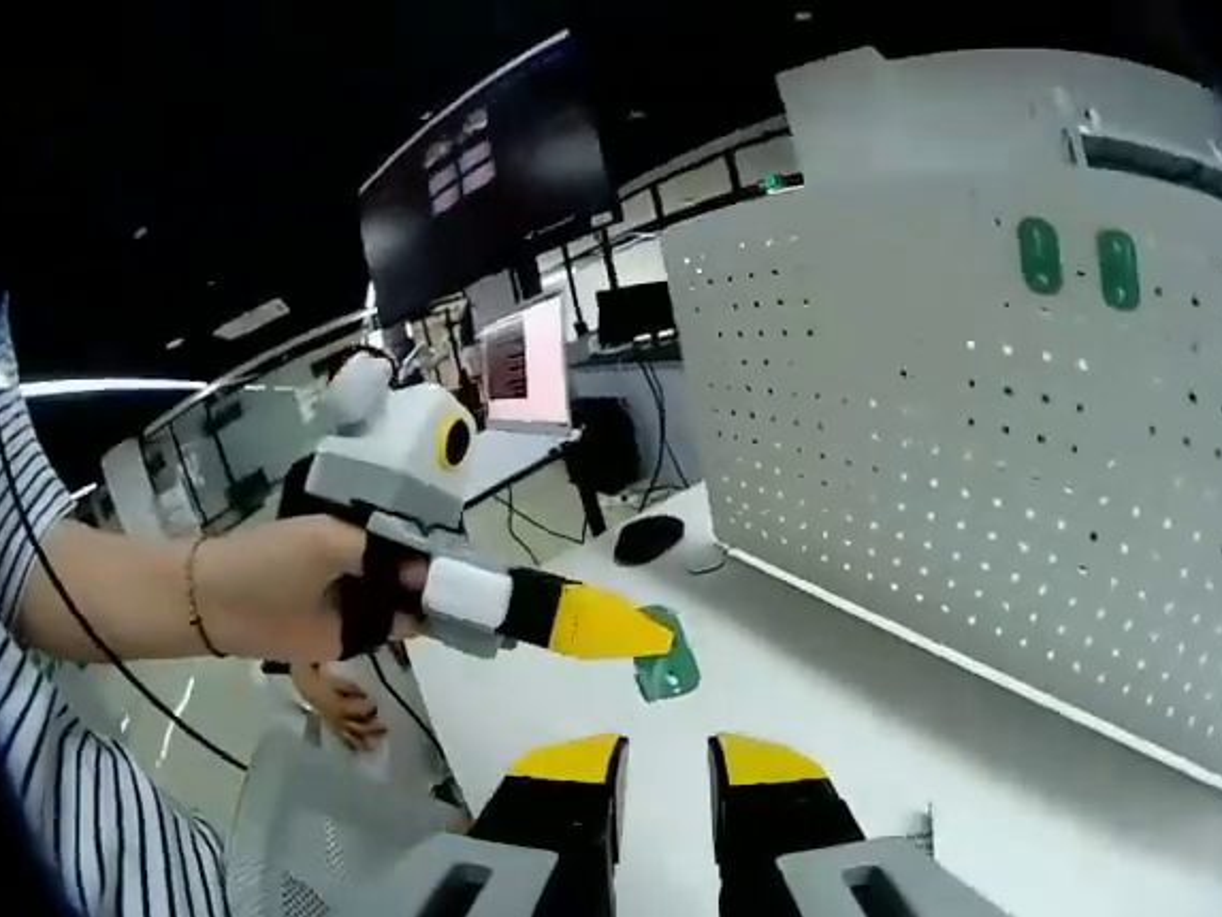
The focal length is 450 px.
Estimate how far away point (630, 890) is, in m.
0.22
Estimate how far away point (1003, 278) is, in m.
0.17
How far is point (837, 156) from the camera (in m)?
1.88
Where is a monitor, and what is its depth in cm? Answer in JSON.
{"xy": [527, 352], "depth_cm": 74.1}
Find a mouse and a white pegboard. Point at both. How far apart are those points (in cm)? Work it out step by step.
Mouse: at (645, 538), depth ≈ 58.8 cm
White pegboard: at (990, 463), depth ≈ 23.8 cm
Difference in the image plane ≈ 24.4 cm
Depth difference = 58.8 - 23.8 = 35.0 cm
Straight-line distance = √(difference in the image plane² + depth difference²) = √(24.4² + 35.0²) = 42.7 cm
